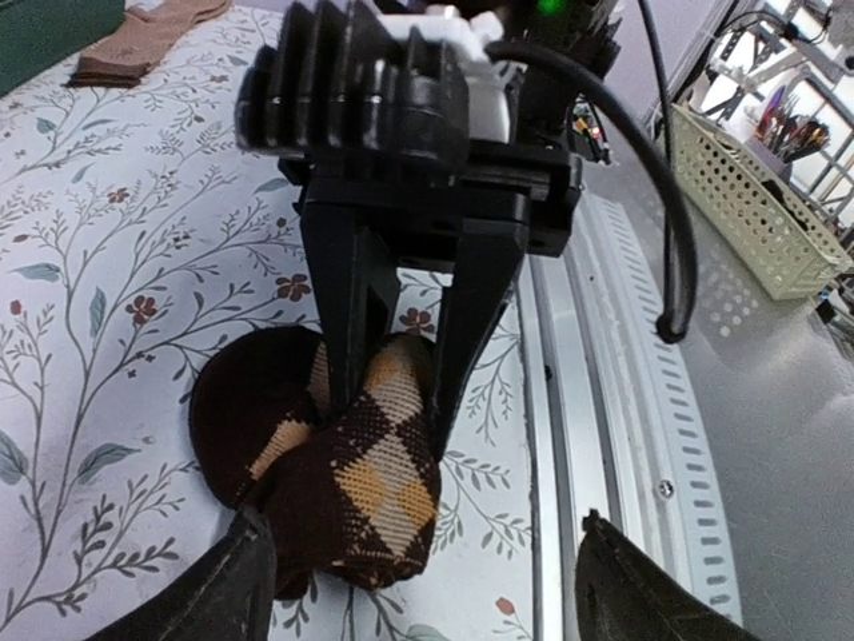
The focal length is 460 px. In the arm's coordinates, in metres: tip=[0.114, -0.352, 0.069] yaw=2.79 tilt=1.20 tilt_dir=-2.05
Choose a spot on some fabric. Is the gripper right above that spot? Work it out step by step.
Fabric: pixel (116, 60)
Spot straight below the gripper: (399, 560)
Offset right in the picture: about -0.265 m
Offset up in the picture: about 0.335 m
Picture right, in the arm's axes = (cos(yaw), sin(yaw)) = (cos(2.79), sin(2.79)) = (-0.939, 0.344)
Picture up, in the arm's axes = (-sin(yaw), cos(yaw)) = (-0.344, -0.939)
Move = offset right * picture right + offset up * picture up = -0.265 * (-0.939, 0.344) + 0.335 * (-0.344, -0.939) = (0.134, -0.406) m
Target = tip + move = (0.114, -0.352) + (0.134, -0.406) = (0.248, -0.758) m
Distance to move = sqrt(0.134^2 + (-0.406)^2) = 0.428 m
Lined up (within 0.02 m)? 0.428 >= 0.02, so no
